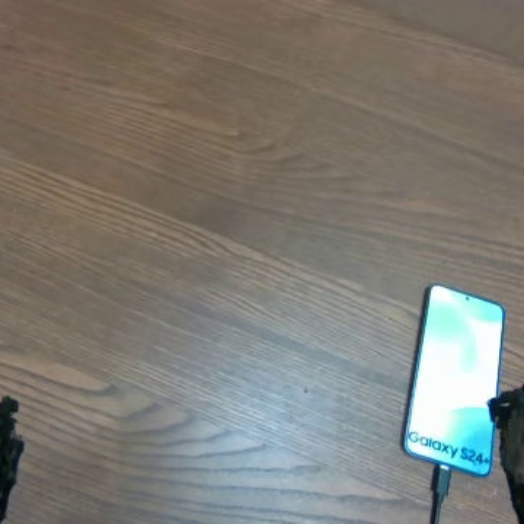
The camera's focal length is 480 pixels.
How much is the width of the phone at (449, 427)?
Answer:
Around 7.7 cm
